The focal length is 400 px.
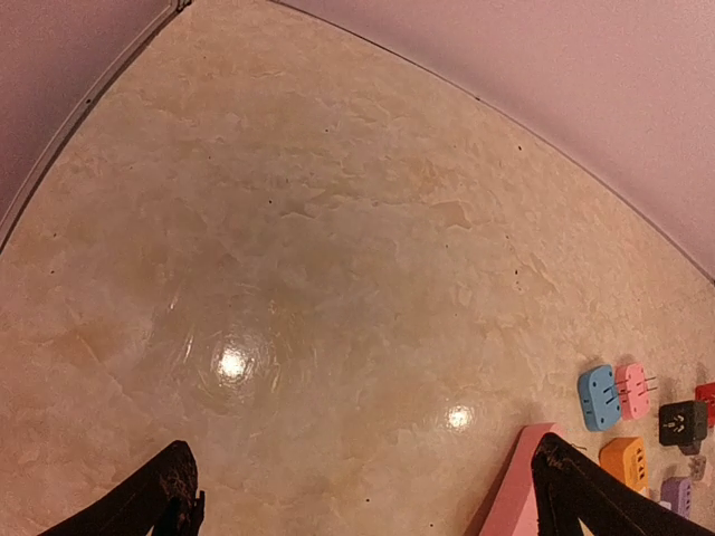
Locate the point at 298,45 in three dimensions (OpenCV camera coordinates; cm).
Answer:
(-6.2, -23.2, 36.3)

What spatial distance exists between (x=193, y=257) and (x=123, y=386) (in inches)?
3.90

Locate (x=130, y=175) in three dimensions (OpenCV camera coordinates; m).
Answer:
(-0.169, -0.069, 0.253)

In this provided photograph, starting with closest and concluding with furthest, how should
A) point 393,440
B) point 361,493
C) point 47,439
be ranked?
1. point 47,439
2. point 361,493
3. point 393,440

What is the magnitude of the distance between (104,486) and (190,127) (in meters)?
0.27

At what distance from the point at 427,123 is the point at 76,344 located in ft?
1.22

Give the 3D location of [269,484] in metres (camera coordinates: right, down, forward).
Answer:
(-0.056, 0.137, 0.221)

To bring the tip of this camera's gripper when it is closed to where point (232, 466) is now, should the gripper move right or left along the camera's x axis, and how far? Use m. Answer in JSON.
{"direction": "left", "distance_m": 0.080}

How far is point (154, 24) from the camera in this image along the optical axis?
317 mm

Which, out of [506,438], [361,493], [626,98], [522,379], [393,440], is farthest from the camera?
[626,98]

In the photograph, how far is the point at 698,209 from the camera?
51.0cm

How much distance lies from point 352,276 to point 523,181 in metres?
0.25

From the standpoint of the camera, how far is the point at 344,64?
1.230 ft

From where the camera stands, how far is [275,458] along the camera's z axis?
229mm

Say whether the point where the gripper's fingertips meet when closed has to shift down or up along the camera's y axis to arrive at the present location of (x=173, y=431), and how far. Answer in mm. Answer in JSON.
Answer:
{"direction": "down", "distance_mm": 50}

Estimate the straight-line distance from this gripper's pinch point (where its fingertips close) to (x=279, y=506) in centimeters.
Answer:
16.8

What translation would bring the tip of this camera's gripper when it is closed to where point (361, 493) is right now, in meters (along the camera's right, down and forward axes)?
(0.001, 0.102, 0.146)

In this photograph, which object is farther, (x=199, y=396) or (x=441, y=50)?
(x=441, y=50)

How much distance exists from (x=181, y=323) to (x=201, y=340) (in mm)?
17

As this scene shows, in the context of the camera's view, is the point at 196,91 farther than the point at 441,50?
No

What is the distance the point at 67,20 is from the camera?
0.21 meters

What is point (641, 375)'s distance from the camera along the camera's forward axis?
0.38 metres

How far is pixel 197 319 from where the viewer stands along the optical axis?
241 mm

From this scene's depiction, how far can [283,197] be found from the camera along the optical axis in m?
0.30

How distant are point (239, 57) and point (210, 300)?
0.24 m

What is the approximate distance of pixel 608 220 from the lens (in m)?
0.48

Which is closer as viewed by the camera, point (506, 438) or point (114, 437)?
point (114, 437)
